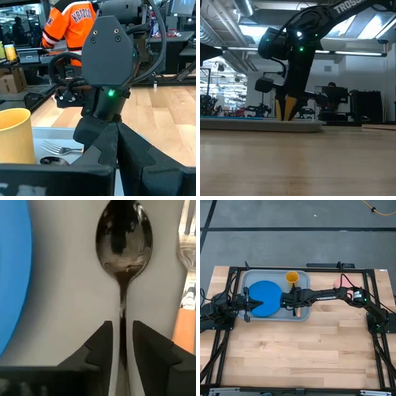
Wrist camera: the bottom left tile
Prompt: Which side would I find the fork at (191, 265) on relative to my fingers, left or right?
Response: Right.

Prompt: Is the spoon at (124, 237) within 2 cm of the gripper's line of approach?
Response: No.

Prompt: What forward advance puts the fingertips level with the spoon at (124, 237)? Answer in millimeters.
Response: 23 mm.

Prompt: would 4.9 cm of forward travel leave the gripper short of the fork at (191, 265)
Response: No.

